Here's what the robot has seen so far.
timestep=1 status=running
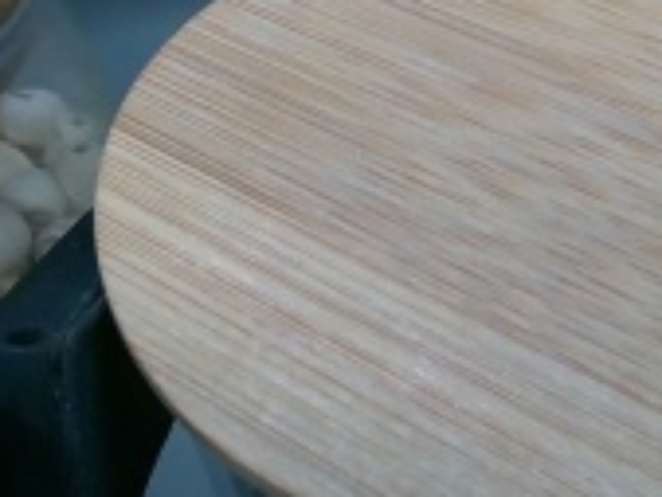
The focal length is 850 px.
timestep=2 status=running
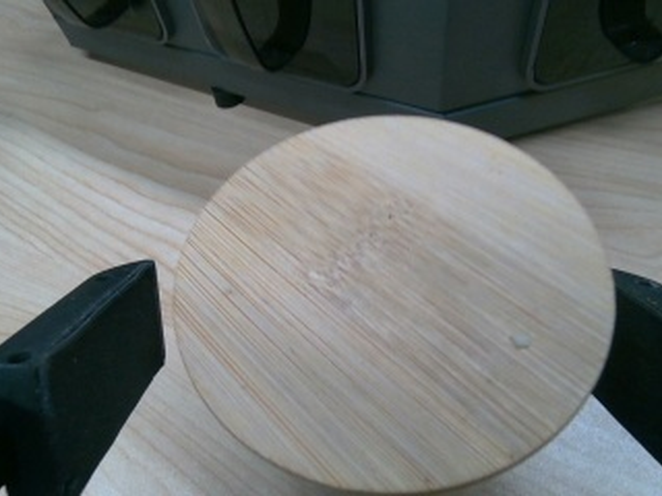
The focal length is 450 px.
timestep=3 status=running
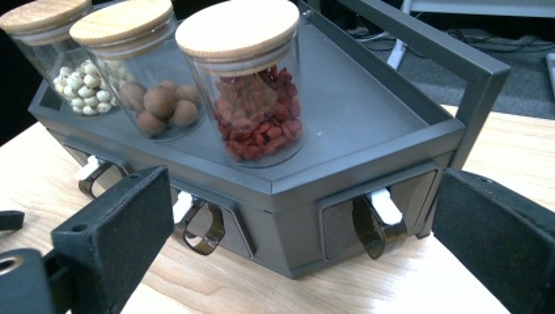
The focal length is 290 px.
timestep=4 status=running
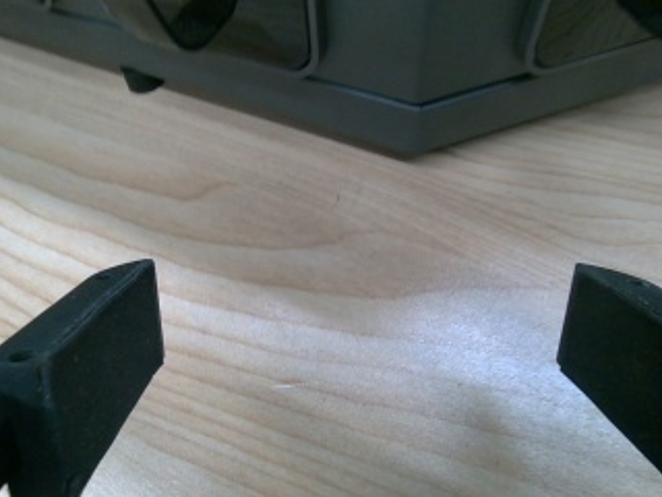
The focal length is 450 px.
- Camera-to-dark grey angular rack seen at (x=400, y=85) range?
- 13.0 cm
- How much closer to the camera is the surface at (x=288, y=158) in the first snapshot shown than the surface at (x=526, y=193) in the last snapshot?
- 8.2 cm
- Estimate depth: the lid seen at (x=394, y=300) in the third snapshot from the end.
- 6.7 cm
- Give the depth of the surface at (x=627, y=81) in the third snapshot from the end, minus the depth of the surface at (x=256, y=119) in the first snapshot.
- 10.5 cm
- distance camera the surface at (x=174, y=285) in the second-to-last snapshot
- 27.0 cm
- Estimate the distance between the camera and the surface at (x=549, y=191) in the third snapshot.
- 28.4 cm
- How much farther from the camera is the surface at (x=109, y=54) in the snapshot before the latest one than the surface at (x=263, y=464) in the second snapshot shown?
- 3.8 cm
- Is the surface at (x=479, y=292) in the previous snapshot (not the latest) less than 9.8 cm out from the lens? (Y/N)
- N
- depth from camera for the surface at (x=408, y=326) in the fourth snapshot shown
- 13.2 cm
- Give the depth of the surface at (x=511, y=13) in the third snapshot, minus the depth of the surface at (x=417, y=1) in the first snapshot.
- 128.3 cm
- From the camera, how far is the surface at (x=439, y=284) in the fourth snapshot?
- 13.8 cm
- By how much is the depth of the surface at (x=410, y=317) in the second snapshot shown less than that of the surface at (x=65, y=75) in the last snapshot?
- 13.3 cm
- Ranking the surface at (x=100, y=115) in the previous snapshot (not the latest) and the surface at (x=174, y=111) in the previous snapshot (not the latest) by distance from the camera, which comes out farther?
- The surface at (x=100, y=115) in the previous snapshot (not the latest)
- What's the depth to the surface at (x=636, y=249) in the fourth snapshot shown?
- 14.1 cm
